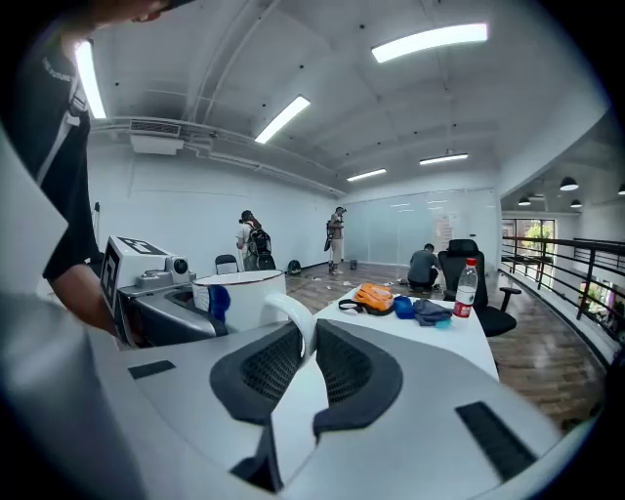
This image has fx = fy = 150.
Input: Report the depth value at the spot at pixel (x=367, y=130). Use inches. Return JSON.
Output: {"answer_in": 122.6}
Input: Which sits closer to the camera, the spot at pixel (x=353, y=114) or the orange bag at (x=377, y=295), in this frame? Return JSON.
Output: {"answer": "orange bag at (x=377, y=295)"}
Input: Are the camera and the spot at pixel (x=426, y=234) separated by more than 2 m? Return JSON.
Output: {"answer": true}
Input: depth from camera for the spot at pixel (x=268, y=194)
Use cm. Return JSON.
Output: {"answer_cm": 387.3}
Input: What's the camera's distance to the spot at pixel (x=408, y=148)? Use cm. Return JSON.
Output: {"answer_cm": 338.1}
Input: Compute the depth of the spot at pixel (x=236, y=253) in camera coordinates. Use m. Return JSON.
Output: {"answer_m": 3.302}
